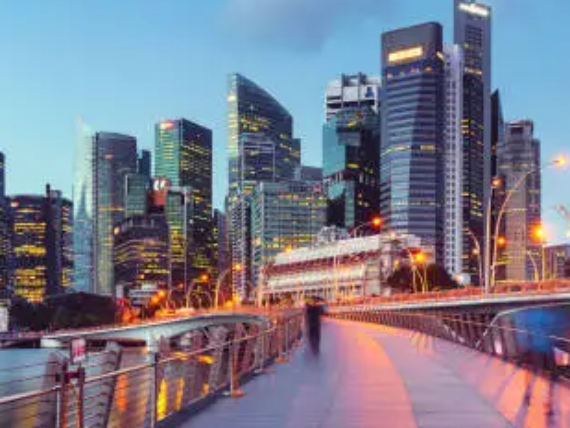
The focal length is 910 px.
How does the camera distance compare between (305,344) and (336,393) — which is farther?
(305,344)

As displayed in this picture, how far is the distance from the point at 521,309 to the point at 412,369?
45.9 meters

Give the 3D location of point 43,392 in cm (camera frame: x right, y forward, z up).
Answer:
(-203, 778, -149)

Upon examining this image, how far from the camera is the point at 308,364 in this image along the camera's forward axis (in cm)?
2542

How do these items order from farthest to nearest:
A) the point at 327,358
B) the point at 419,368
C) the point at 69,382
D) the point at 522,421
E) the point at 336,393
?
the point at 327,358
the point at 419,368
the point at 336,393
the point at 522,421
the point at 69,382

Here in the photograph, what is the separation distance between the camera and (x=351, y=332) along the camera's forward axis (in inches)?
1982

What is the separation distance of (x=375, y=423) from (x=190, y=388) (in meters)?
3.88

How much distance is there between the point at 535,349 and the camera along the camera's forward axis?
21.6m

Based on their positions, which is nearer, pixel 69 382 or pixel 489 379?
pixel 69 382

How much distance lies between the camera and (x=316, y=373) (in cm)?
2195

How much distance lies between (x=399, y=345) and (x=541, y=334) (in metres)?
15.7

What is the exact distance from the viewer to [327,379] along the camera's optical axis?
795 inches

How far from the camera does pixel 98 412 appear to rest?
32.4 ft

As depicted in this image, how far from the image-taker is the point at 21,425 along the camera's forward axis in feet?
185

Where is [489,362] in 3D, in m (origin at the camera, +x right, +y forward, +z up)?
(5.81, 25.69, -4.21)

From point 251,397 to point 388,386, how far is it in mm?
3312

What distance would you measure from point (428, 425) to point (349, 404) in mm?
2867

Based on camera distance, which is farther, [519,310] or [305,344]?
[519,310]

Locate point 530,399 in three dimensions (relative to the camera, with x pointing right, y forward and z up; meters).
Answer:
(4.19, 15.43, -3.16)

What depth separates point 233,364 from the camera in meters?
17.1

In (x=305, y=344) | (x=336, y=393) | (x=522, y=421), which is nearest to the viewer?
(x=522, y=421)

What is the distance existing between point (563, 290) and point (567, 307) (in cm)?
182

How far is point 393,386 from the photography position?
1825 centimetres
